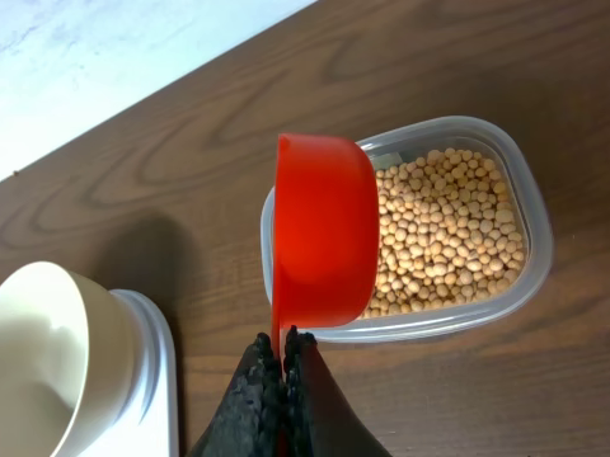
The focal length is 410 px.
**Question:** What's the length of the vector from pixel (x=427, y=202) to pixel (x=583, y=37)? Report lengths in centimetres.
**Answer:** Around 16.8 centimetres.

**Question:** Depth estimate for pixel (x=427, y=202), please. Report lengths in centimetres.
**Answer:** Close to 25.4 centimetres.

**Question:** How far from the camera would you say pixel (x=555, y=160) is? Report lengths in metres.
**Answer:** Roughly 0.281 metres from the viewpoint.

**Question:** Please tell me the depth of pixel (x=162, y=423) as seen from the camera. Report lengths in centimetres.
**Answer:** That's 33.0 centimetres.

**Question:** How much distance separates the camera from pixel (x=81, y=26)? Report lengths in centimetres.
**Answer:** About 38.5 centimetres from the camera.

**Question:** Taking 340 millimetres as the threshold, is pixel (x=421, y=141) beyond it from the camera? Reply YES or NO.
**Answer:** NO

